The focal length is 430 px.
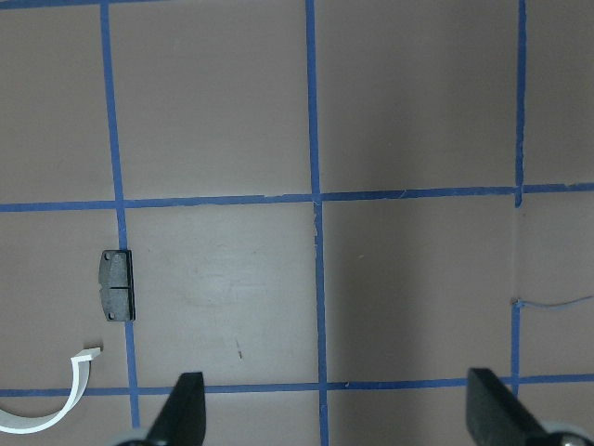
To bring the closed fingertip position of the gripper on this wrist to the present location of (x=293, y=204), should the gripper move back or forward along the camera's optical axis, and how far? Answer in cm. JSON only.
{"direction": "forward", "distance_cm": 35.7}

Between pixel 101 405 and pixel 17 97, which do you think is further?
pixel 101 405

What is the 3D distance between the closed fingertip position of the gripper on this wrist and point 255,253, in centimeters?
37.1

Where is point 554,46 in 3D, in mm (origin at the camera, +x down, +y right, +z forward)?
(-205, 295, 495)

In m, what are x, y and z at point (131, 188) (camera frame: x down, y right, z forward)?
(-0.044, -0.202, 0.517)

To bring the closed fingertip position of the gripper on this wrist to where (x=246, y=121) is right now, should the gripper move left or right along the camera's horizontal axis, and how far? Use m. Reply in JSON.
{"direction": "left", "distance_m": 0.075}

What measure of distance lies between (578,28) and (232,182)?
1.441 feet

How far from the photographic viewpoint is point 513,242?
1.708 feet

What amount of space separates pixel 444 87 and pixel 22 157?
506mm

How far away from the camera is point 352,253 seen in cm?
52.3

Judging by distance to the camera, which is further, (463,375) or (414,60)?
(463,375)

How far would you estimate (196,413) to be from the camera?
134 millimetres

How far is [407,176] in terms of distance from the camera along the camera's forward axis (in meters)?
0.513

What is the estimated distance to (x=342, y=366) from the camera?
0.539m

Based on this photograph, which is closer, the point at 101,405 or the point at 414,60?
the point at 414,60

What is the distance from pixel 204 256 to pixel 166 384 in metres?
0.171

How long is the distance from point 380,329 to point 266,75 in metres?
0.335

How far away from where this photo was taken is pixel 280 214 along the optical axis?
0.519 m

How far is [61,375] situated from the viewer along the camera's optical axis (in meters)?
0.543

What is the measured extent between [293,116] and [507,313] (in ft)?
1.162

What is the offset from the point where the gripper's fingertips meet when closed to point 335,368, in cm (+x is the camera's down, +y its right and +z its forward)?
(12.2, 3.3, 37.9)

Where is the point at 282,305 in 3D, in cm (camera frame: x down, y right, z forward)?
(9.9, -2.1, 53.1)

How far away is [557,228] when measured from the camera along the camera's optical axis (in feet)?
1.700

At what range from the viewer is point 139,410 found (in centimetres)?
54.8

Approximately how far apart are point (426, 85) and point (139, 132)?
0.341 metres
